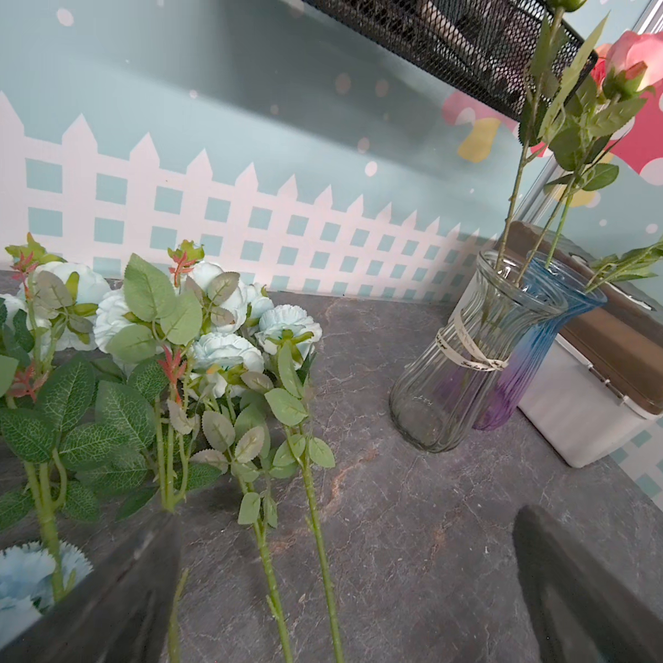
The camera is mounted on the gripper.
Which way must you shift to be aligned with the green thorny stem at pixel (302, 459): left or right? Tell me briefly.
Left for the green thorny stem at pixel (302, 459).
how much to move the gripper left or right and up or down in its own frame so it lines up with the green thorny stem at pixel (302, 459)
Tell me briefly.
The gripper should go 3.8cm left and 16.0cm down.
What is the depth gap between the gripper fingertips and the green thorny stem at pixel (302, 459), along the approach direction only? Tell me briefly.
I'd say 17.6cm.
